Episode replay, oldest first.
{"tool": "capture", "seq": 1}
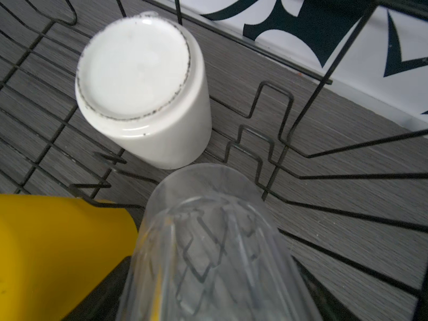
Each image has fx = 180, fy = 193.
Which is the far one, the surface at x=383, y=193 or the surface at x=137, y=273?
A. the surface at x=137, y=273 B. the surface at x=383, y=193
B
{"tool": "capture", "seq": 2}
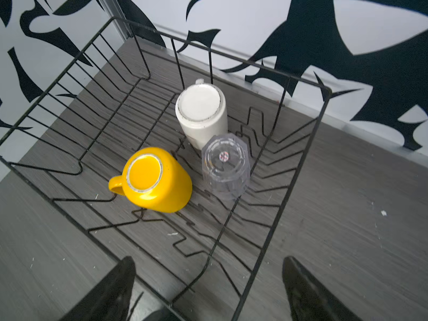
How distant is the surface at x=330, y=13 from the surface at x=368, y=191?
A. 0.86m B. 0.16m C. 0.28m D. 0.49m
C
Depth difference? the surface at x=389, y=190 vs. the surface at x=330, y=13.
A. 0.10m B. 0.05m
B
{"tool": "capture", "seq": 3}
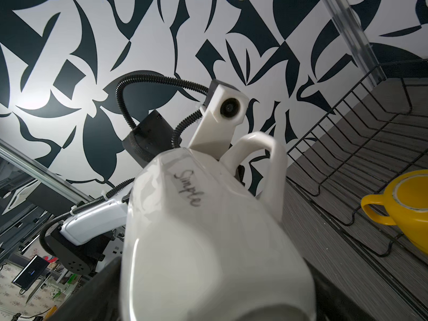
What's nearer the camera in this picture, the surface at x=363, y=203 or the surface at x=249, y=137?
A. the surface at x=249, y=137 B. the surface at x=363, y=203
A
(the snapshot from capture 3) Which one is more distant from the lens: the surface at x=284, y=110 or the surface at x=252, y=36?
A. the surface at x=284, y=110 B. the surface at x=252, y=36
A
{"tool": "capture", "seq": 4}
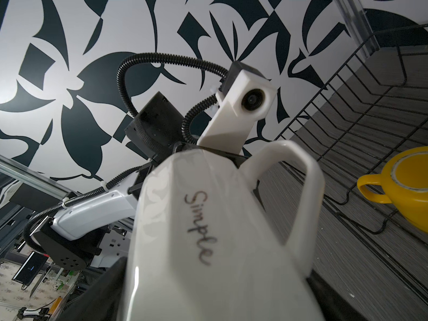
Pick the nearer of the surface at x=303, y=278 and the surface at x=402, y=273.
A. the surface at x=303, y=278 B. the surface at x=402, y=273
A
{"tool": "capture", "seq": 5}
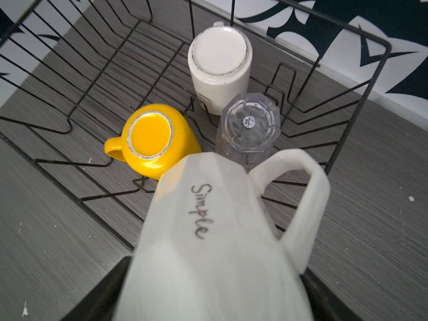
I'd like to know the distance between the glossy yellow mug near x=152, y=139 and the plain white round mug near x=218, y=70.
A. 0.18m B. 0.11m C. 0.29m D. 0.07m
B
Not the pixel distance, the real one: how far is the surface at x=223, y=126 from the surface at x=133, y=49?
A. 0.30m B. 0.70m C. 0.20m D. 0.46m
A
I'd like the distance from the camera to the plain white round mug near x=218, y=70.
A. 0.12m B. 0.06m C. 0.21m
C
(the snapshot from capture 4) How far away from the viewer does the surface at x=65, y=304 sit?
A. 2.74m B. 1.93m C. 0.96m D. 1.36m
B
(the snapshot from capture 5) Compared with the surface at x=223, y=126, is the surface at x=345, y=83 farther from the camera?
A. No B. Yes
B
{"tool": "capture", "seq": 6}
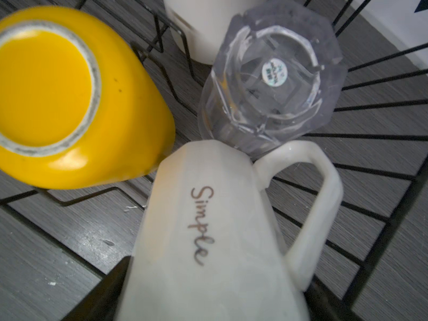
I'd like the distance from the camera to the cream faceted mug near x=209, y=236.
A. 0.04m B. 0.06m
B
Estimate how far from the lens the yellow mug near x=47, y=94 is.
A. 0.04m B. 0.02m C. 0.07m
C
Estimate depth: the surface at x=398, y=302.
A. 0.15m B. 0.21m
B
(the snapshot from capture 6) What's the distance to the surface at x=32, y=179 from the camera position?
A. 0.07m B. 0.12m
A
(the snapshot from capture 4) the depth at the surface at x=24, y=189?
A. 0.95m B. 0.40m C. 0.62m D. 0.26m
C
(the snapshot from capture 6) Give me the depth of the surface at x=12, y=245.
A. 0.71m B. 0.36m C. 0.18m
C
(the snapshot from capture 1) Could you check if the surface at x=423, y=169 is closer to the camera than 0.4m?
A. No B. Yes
B
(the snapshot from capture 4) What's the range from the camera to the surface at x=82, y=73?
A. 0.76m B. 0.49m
B
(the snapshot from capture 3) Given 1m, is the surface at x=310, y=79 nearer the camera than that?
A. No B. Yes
B
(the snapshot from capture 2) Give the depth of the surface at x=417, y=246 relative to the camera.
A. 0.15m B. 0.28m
B
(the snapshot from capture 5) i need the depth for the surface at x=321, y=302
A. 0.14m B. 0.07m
B
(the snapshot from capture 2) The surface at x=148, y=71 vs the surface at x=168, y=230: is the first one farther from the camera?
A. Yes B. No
A
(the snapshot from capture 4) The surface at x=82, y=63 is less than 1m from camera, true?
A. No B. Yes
B
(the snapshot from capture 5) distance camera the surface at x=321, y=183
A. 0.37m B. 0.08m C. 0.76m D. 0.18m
B
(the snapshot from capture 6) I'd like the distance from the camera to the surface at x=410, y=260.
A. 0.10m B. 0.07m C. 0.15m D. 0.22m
D
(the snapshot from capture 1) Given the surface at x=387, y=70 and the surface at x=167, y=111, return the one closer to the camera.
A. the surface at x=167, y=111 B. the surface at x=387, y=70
A
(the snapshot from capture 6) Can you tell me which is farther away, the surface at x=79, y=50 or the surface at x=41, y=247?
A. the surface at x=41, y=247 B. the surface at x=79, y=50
A
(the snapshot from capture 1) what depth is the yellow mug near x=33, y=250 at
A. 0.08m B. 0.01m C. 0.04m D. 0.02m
A
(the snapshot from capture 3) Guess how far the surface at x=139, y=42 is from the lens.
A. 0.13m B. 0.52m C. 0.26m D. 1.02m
B
